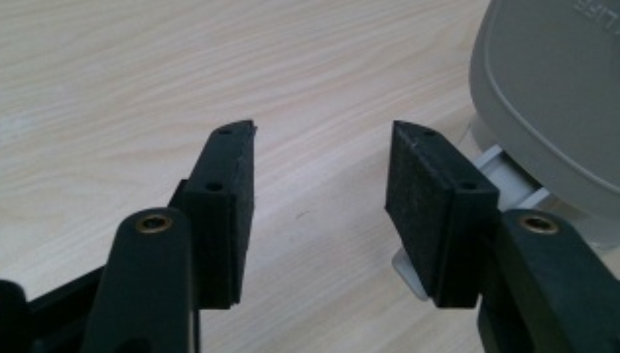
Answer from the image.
Operator: Which is further into the scene, the lid at (609, 60) or the spot at (449, 81)? Reply in plain English.
Robot: Between the lid at (609, 60) and the spot at (449, 81), the greater distance from the camera belongs to the spot at (449, 81).
Operator: What's the depth to the spot at (26, 142)? Reply in plain English.
Robot: The z-distance from the camera to the spot at (26, 142) is 22.1 centimeters.
Operator: Is the spot at (502, 115) nearer to the camera than the spot at (471, 352), or the other way round? Reply in plain English.
Robot: Of the spot at (502, 115) and the spot at (471, 352), the one nearer the lens is the spot at (502, 115).
Operator: What's the depth of the spot at (148, 235) in this frame? Reply in plain English.
Robot: The spot at (148, 235) lies at roughly 7.3 centimeters from the camera.
Operator: Any idea how far the spot at (4, 79) is from the spot at (502, 115)? Reply in plain English.
Robot: Going straight from the spot at (4, 79) to the spot at (502, 115) covers 26.7 centimeters.
Operator: the depth at the spot at (262, 310)? Reply in plain English.
Robot: The z-distance from the camera to the spot at (262, 310) is 19.3 centimeters.
Operator: dist the lid at (609, 60) to the spot at (148, 235)? Reply in plain English.
Robot: The estimated distance from the spot at (148, 235) to the lid at (609, 60) is 11.4 centimeters.
Operator: What's the distance between the spot at (471, 352) and the spot at (262, 310)? Reply in plain English.
Robot: In the real scene, the spot at (471, 352) and the spot at (262, 310) are separated by 9.6 centimeters, point to point.
